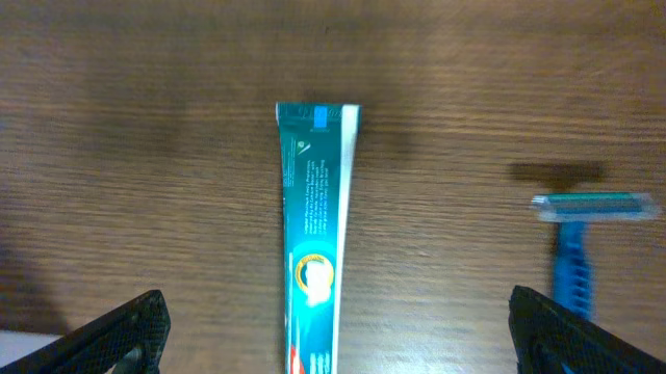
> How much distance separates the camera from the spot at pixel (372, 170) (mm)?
I'd say 151 millimetres.
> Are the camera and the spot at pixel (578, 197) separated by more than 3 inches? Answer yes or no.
Yes
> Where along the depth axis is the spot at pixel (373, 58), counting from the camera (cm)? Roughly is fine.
About 15 centimetres from the camera.
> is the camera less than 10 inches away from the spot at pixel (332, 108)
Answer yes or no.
Yes
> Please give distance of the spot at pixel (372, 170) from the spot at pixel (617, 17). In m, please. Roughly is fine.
It comes to 0.13 metres.
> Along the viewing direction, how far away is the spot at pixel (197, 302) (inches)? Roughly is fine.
Roughly 6 inches from the viewpoint.
